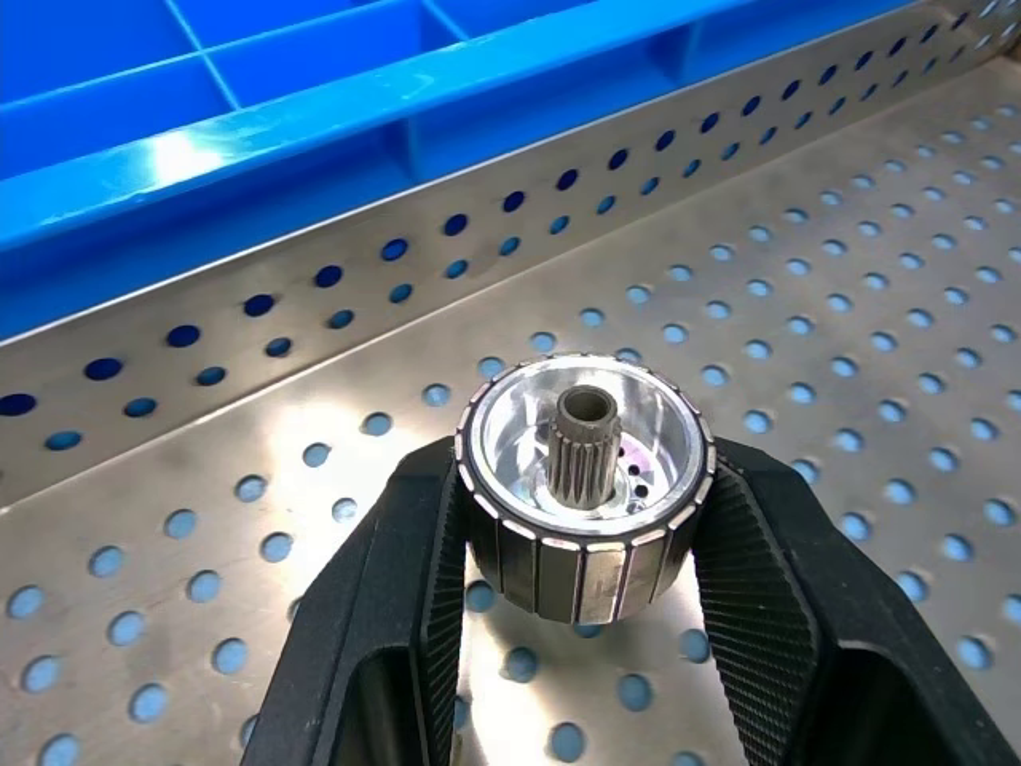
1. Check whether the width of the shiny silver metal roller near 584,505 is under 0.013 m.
Nope
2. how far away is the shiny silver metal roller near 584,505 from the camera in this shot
8.6 cm
